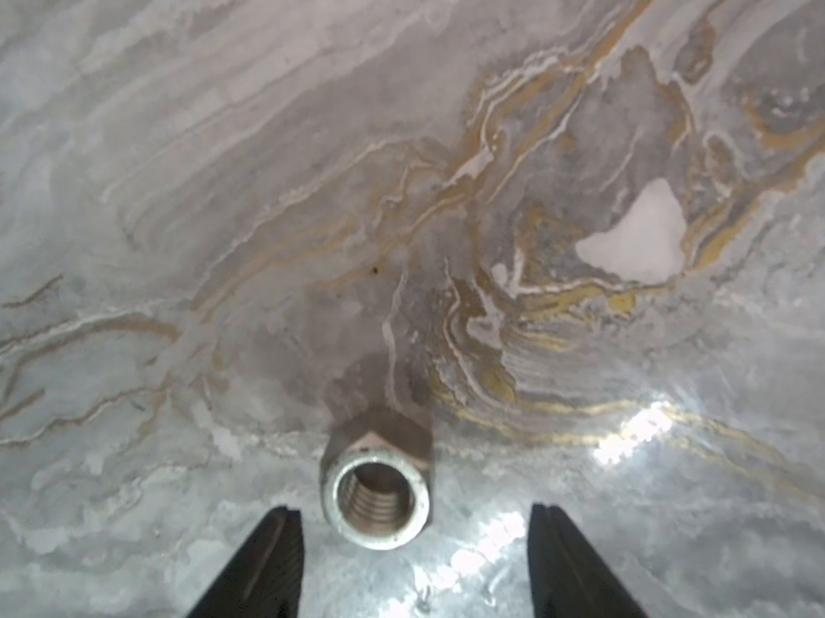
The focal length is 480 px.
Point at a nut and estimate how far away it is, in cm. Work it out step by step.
Location: (378, 456)
Endpoints: (321, 479), (429, 479)
Size in the image = 429 − 321 = 108 px
Actual size ≈ 2.3 cm
Distance = focal length × actual size / size in the image = 480 × 2.3 / 108 = 10.2 cm
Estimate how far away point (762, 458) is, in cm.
10.6
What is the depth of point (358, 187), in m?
0.103
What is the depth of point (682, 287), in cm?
10.0
